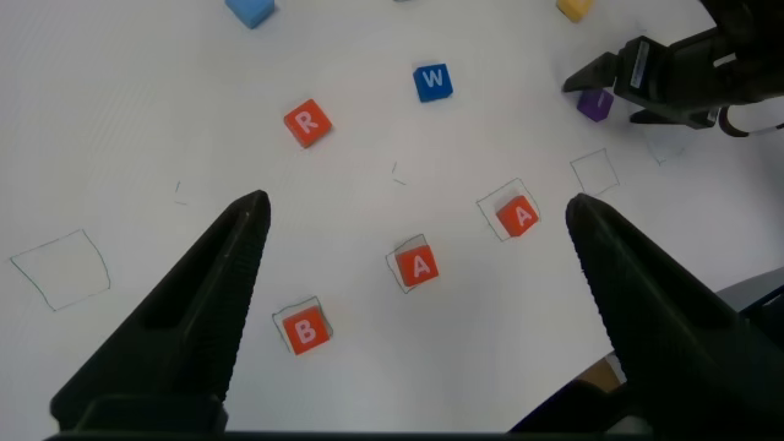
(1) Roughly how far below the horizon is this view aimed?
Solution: 73°.
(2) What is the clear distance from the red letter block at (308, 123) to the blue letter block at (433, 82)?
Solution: 9.2 centimeters.
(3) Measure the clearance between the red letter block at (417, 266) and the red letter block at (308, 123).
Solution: 12.1 centimeters.
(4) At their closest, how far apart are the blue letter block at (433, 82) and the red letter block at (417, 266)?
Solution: 13.8 centimeters.
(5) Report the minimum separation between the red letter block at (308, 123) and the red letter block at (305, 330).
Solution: 13.4 centimeters.
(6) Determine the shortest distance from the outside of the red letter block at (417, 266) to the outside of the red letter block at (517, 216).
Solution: 8.2 centimeters.
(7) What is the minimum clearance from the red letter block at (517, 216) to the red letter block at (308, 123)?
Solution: 18.0 centimeters.
